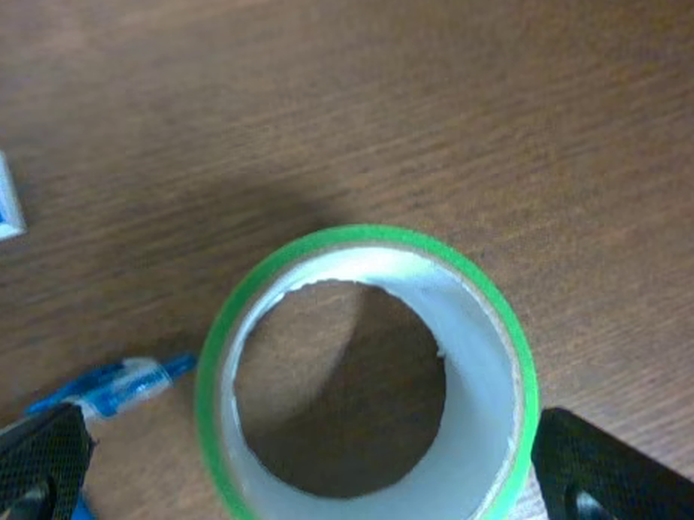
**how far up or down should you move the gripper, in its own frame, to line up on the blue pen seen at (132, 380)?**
It's 3.3 cm down in the gripper's frame.

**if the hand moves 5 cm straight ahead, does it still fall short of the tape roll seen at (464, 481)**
No

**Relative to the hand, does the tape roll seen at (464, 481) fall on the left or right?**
Looks like right.

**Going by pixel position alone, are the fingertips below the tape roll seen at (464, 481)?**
No.

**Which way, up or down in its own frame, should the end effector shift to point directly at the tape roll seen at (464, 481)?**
The gripper should go down.

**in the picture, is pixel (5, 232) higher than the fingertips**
Yes.

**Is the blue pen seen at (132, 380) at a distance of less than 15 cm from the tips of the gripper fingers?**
Yes

